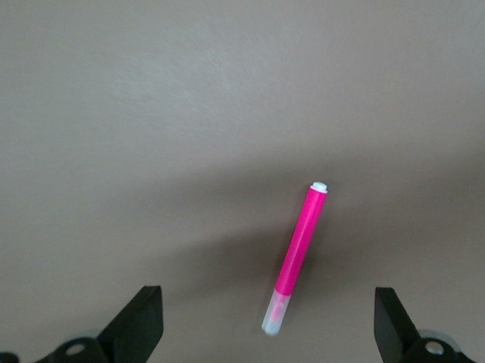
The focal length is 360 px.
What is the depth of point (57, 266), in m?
0.274
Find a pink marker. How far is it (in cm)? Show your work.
Location: (317, 193)
Edges: (268, 333), (321, 182)
Size in pixels = sqrt((321 - 268)^2 + (333 - 182)^2) = 160 px
Physical size ≈ 13.5 cm
Distance from the camera = focal length * physical size / size in pixels = 360 * 13.5 / 160 = 30.4 cm
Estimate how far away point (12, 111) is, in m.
0.259
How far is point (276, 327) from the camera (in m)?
0.300
